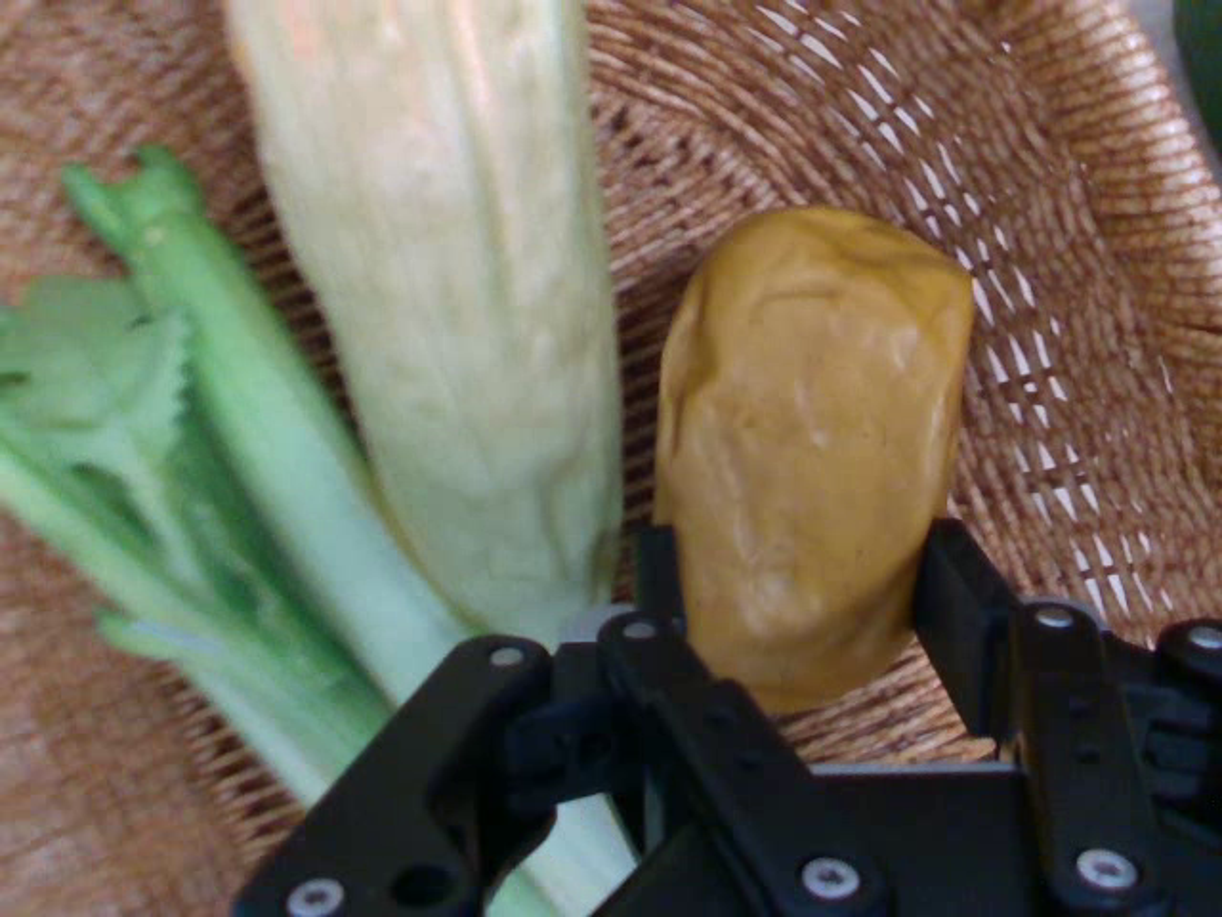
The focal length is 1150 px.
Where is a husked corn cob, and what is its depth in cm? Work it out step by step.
Pixel: (459, 323)
Edge pixels: (329, 328), (614, 298)
Apparent size = √((614 - 329)² + (328 - 298)²) = 287 px
Actual size ≈ 4.8 cm
Distance from the camera = focal length × actual size / apparent size = 1150 × 4.8 / 287 = 19.2 cm
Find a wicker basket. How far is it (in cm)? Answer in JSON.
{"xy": [1068, 232], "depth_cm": 19.9}
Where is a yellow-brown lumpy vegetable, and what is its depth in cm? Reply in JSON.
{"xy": [812, 440], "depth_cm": 18.7}
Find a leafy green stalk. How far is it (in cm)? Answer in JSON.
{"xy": [189, 461], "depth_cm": 21.4}
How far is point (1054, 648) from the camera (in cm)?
13.7
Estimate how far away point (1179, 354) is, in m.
0.188
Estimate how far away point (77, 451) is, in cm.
21.0
